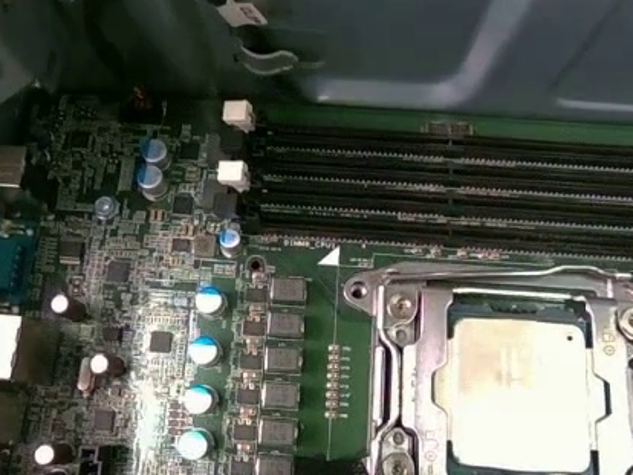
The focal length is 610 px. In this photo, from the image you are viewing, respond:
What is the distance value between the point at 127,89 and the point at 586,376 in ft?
0.549

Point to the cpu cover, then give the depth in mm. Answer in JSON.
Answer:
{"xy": [407, 365], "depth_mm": 176}

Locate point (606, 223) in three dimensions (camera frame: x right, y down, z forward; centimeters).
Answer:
(9.1, -0.4, 19.4)

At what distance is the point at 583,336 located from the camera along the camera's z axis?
0.583ft

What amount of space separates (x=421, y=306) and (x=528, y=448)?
0.049m

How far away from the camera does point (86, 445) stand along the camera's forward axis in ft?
0.538

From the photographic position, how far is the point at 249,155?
18.6 centimetres

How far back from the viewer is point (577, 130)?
203 mm

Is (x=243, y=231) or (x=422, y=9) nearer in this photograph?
(x=422, y=9)

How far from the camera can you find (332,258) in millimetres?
190

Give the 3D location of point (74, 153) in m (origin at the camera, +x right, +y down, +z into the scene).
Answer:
(-0.081, -0.028, 0.198)

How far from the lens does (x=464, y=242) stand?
0.192 meters

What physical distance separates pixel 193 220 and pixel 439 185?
0.080 m

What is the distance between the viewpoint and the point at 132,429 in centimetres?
17.4

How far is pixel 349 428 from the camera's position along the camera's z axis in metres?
0.176

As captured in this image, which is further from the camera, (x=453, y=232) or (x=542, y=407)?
(x=453, y=232)

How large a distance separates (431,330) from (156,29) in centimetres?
11.7
